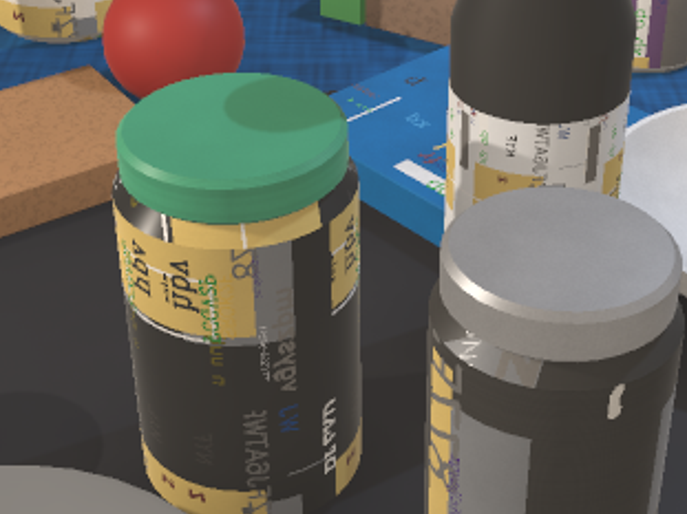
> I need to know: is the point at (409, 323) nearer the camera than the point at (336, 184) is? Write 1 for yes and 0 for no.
0
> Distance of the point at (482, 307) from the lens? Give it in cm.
Somewhere near 33.5cm.
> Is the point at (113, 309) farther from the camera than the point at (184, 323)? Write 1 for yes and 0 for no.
1
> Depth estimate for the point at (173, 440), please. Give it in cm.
Its depth is about 44.3cm.
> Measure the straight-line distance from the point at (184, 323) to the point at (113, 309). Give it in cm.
I'd say 15.7cm.
